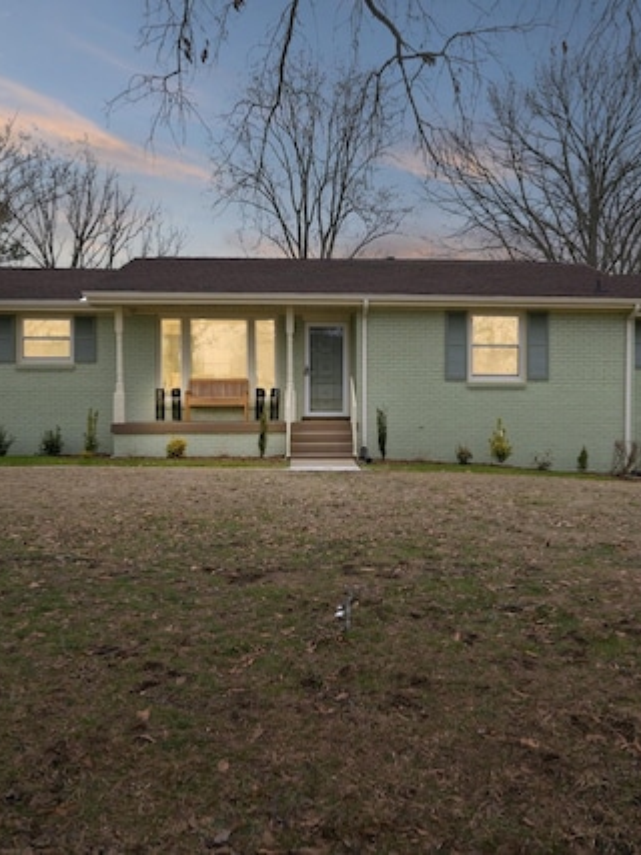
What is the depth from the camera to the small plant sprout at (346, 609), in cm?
442.6
